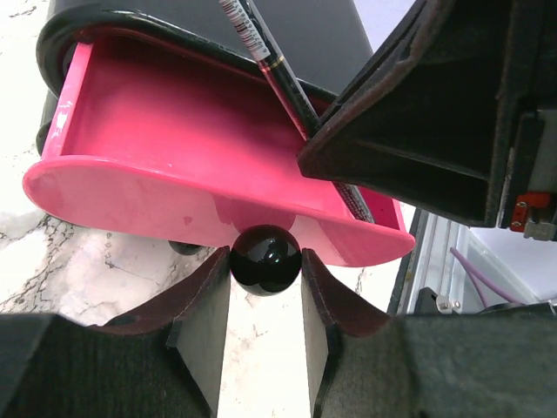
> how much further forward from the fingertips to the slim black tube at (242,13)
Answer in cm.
4.1
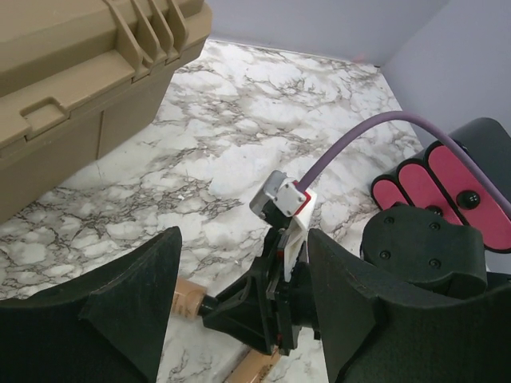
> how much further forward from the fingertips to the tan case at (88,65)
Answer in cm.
13.0
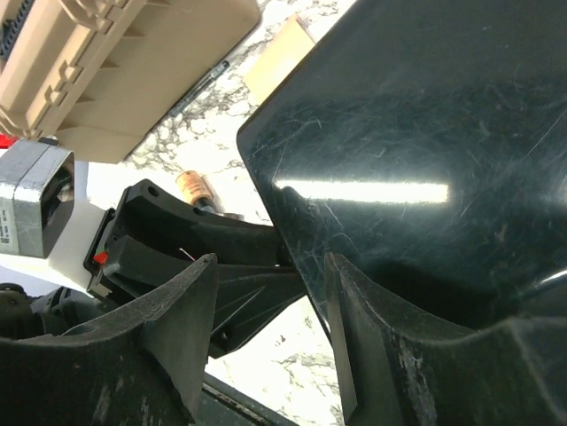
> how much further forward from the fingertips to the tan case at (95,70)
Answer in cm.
32.8
